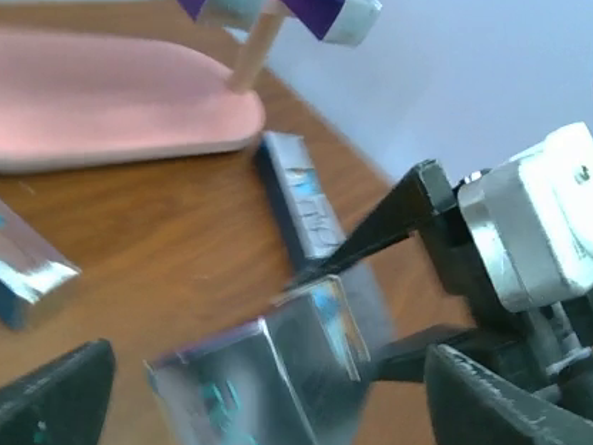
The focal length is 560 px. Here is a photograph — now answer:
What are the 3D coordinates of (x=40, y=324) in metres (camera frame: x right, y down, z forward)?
(-0.184, 0.073, 0.394)

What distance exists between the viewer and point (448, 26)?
0.737 m

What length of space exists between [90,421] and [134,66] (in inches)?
22.00

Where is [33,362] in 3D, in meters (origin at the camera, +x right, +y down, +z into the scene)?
(-0.180, 0.096, 0.373)

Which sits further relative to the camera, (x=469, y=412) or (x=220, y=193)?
(x=220, y=193)

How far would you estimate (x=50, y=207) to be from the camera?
473mm

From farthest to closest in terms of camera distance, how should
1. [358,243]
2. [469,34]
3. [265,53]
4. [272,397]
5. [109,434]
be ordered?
[469,34], [265,53], [109,434], [358,243], [272,397]

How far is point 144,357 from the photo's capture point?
16.32 inches

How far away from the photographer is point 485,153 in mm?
752

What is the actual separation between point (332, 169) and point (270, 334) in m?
0.596

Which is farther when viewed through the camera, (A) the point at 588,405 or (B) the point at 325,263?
(B) the point at 325,263

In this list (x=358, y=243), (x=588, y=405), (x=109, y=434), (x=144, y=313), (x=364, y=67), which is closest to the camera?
(x=588, y=405)

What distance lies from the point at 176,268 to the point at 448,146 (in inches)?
17.84

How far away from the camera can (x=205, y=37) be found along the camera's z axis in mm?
816

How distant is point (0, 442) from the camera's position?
89 mm

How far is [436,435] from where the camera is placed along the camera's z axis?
0.135 m

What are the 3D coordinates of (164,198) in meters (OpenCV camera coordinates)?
(-0.128, -0.022, 0.544)

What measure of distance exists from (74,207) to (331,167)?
0.345 metres

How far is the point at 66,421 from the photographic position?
0.375 ft

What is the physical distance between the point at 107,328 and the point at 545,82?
57.9cm

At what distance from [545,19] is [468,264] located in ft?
1.863

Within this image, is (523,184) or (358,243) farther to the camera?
(358,243)

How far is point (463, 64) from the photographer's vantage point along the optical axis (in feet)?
2.425
